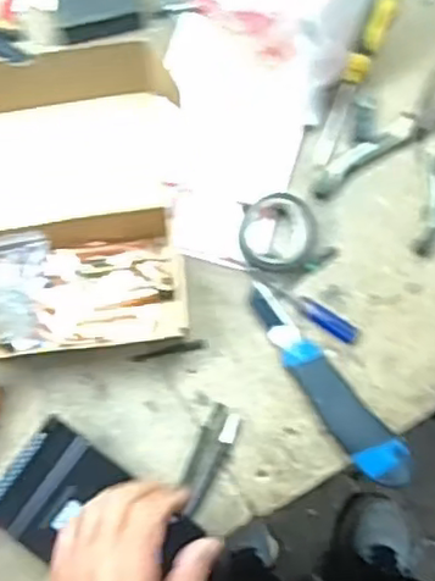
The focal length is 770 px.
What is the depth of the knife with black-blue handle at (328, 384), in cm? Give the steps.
Endpoints: (248, 302), (407, 483)
Actual size ≈ 19.4 cm
Apparent size = sqrt((407 - 248)^2 + (483 - 302)^2) = 241 px
Depth = focal length * actual size / apparent size = 770 * 19.4 / 241 = 62.0 cm
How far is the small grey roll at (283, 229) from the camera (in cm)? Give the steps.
Endpoints: (279, 192), (279, 274)
Actual size ≈ 6.7 cm
Apparent size = 274 - 192 = 82 px
Depth = focal length * actual size / apparent size = 770 * 6.7 / 82 = 62.9 cm
